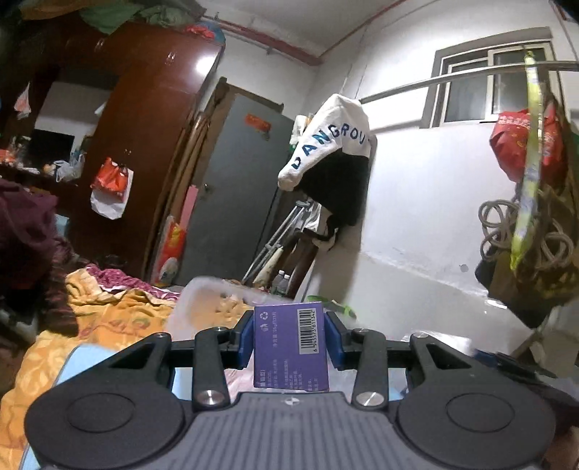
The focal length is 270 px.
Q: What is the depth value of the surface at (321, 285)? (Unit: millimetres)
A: 1590 millimetres
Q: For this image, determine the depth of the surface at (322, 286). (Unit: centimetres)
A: 157.6 centimetres
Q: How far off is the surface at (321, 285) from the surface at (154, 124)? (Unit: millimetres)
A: 1867 millimetres
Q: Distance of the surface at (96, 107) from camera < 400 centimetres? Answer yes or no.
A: Yes
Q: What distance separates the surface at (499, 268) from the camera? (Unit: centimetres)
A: 49.1 centimetres
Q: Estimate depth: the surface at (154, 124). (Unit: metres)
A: 1.872 metres
